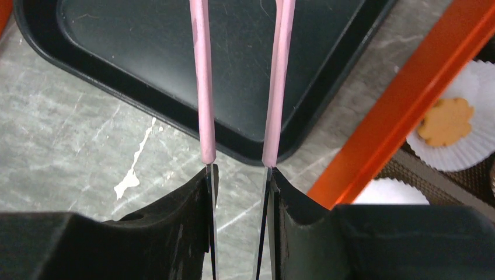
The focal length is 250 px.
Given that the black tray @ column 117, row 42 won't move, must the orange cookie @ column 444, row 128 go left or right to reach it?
left
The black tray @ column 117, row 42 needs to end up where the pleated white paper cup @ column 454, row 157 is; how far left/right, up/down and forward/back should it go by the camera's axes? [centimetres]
29.2 centimetres to the right, 9.8 centimetres down, 1.2 centimetres forward
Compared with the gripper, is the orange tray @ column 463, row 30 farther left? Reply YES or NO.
NO
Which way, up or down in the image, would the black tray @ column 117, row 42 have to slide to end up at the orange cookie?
down
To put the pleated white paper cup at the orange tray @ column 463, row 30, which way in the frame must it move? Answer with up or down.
up
